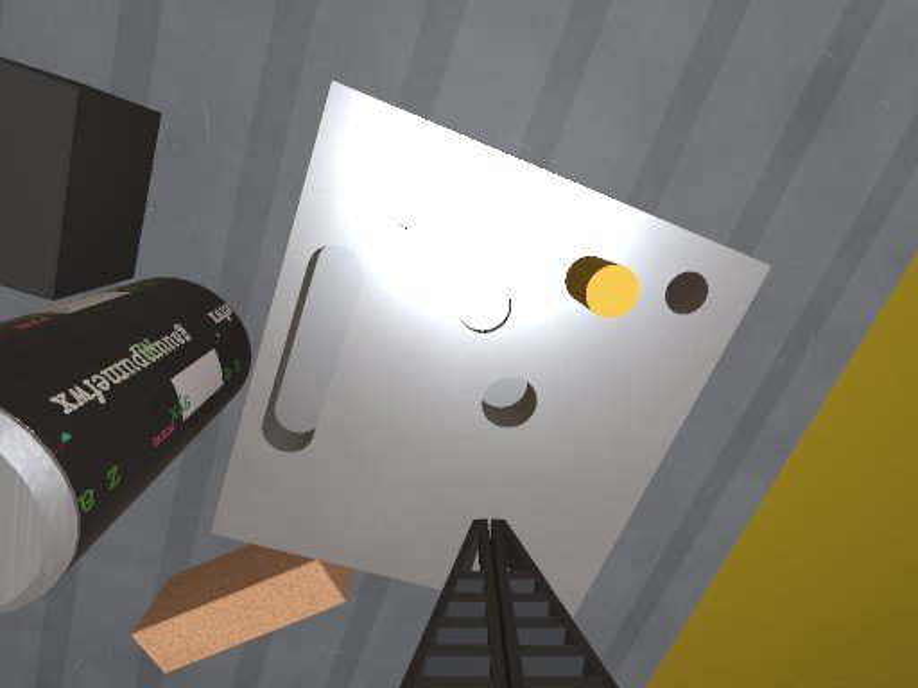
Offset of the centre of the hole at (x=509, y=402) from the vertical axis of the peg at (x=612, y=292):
1.9 in
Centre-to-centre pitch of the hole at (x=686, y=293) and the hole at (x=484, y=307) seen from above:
2.6 in
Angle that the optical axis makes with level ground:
72 degrees
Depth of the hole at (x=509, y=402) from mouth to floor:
0.6 in
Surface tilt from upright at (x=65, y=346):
0 degrees
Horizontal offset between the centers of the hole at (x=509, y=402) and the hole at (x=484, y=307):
1.4 in
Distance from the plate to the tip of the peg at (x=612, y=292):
0.8 in
